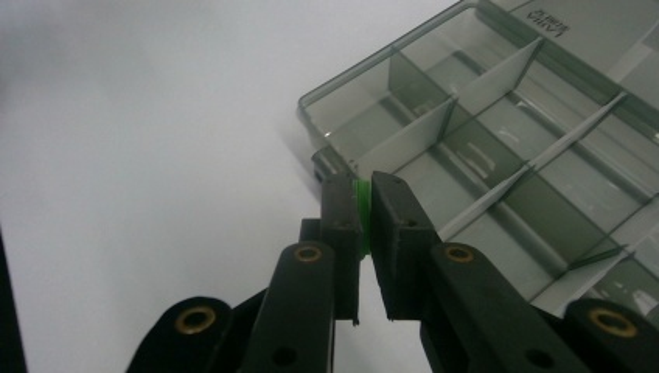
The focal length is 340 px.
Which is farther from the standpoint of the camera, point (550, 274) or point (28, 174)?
point (28, 174)

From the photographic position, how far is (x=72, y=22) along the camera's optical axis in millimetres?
294

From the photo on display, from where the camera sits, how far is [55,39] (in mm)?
287

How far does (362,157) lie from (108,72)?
9.06 inches

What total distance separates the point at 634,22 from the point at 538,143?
0.396ft

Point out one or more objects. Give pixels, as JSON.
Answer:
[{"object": "clear compartment box", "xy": [496, 156]}]

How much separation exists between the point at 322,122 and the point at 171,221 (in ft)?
0.361

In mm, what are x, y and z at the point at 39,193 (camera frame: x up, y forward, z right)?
(-5, 225, -194)

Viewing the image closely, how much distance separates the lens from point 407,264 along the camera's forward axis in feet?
0.239

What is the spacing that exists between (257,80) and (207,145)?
6.0 cm

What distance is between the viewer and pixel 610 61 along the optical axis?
21.5cm

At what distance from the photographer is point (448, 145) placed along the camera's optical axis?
0.197 meters

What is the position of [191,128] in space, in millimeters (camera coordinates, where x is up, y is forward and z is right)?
(40, 233, -94)

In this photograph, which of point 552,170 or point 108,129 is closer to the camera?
point 552,170

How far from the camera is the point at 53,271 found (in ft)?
0.658

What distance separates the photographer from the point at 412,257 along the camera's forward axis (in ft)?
0.238

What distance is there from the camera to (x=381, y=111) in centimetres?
21.8
